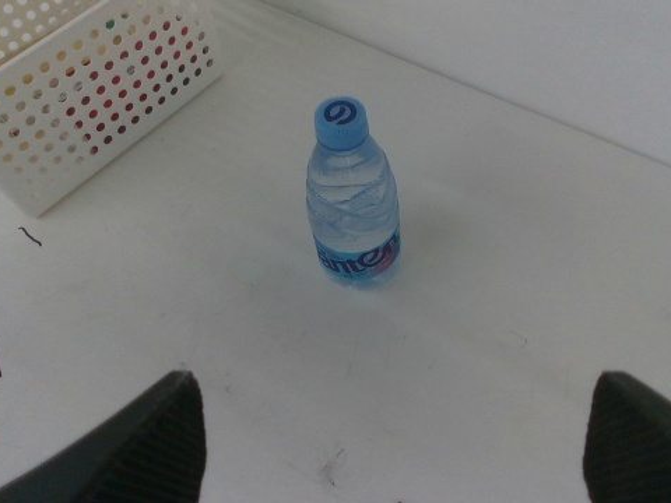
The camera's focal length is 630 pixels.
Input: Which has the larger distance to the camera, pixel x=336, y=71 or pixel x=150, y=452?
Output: Pixel x=336, y=71.
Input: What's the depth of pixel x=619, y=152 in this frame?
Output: 54.8 cm.
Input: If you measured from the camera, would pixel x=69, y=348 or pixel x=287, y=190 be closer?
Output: Pixel x=69, y=348.
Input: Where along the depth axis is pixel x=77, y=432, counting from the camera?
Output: 44.2 cm.
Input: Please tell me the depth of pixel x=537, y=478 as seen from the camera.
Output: 40.2 cm.
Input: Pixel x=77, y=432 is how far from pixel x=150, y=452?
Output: 39.1 cm.
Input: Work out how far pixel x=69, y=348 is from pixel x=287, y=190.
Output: 21.4 cm.
